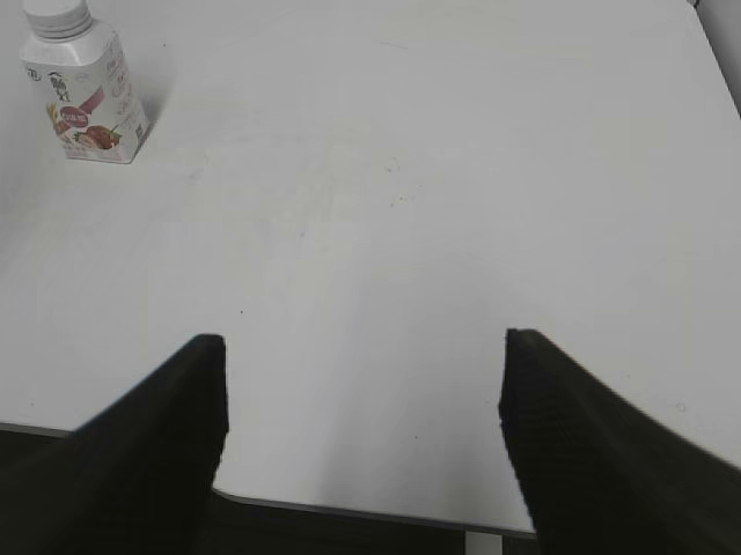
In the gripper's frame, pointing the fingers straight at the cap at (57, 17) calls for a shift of 173mm to the left and 62mm up.
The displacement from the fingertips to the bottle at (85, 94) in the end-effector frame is 172mm to the left, 17mm up and 275mm forward.
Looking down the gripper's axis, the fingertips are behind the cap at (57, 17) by 261mm.
